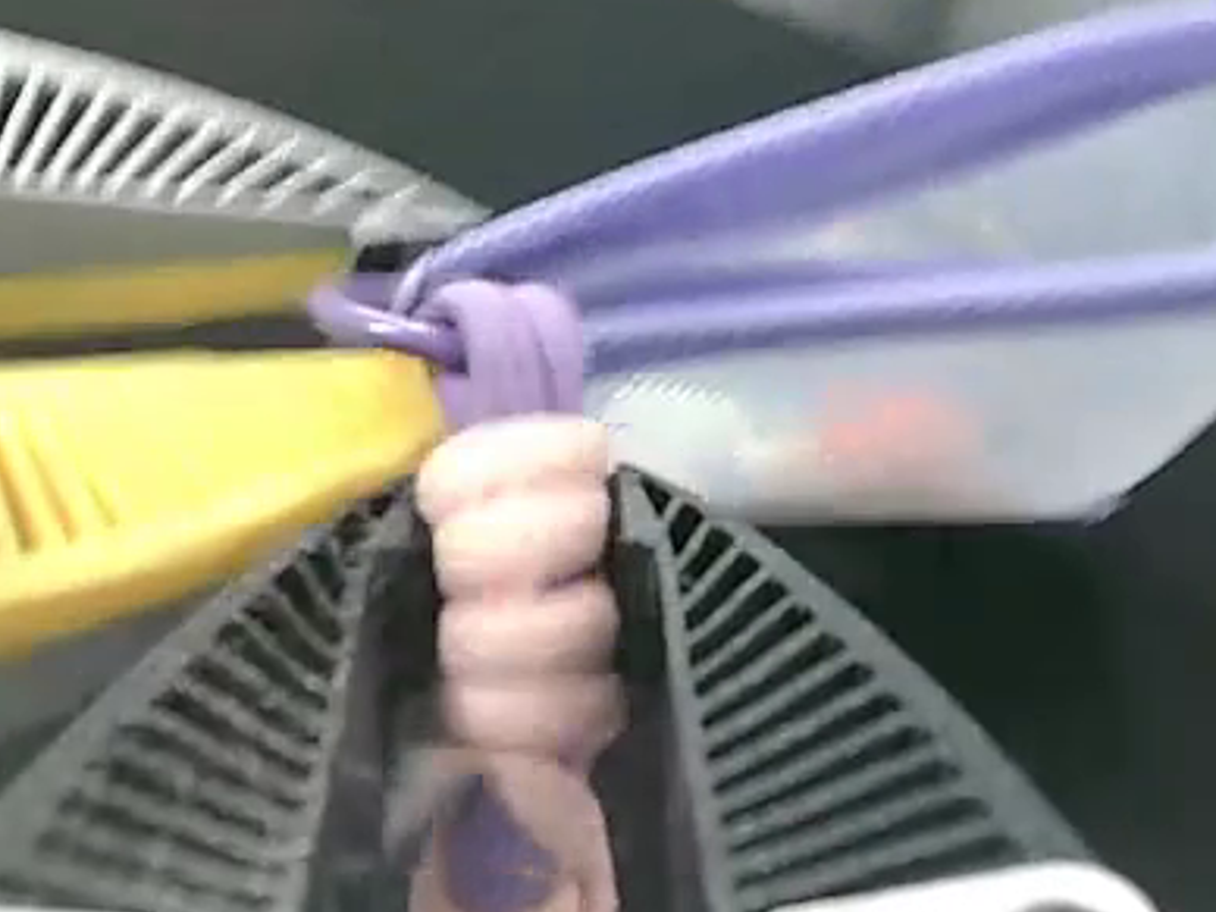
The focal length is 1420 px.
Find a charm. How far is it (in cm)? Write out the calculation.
Position in the image: (518, 587)
Edges: (443, 718), (618, 721)
Size in the image = √((618 − 443)² + (721 − 718)²) = 175 px
Actual size ≈ 1.5 cm
Distance from the camera = focal length × actual size / size in the image = 1420 × 1.5 / 175 = 12.2 cm
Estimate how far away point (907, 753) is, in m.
0.092
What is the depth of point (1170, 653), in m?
0.291
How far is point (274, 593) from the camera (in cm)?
11.0
